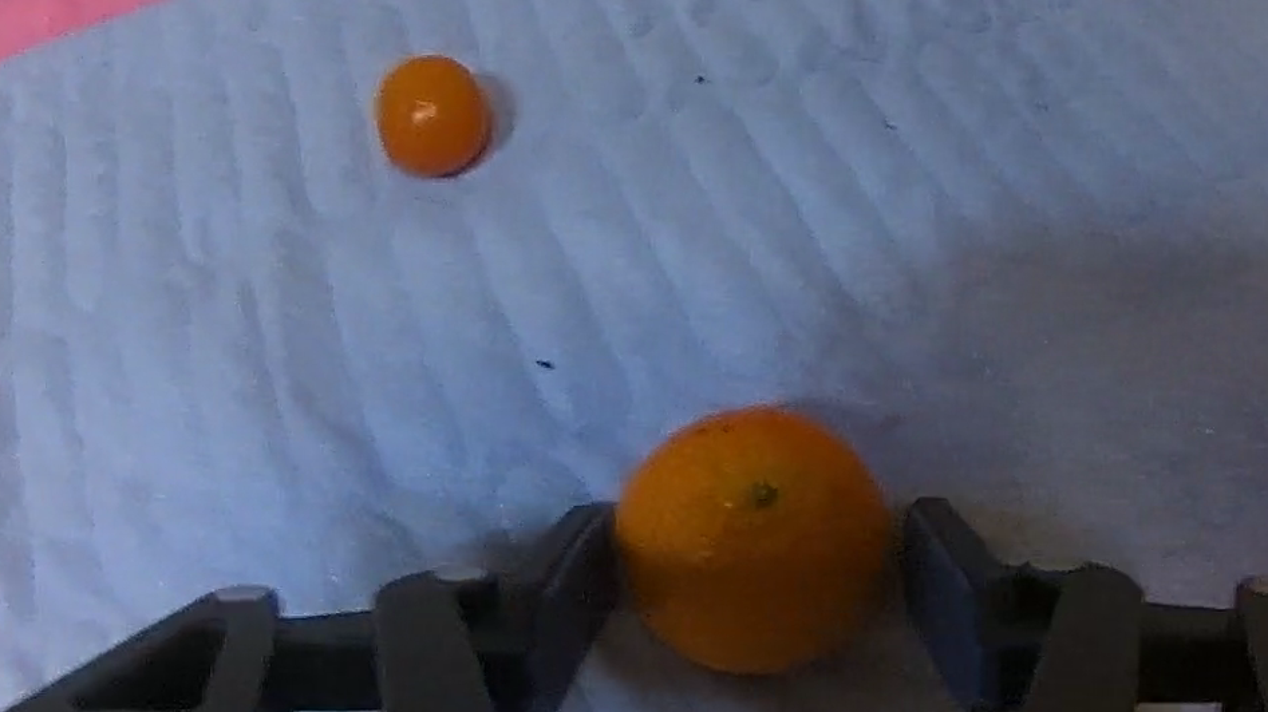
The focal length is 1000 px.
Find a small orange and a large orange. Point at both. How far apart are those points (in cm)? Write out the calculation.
Small orange: pixel (434, 115), depth ≈ 19.5 cm
Large orange: pixel (754, 533), depth ≈ 13.6 cm
Offset in the image plane ≈ 9.5 cm
Depth offset = 19.5 − 13.6 = 5.9 cm
Straight-line distance = √(offset in the image plane² + depth offset²) = √(9.5² + 5.9²) = 11.2 cm
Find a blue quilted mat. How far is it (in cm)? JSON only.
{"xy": [888, 47], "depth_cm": 23.4}
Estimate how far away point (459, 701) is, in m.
0.074
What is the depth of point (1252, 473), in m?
0.177
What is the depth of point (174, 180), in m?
0.199
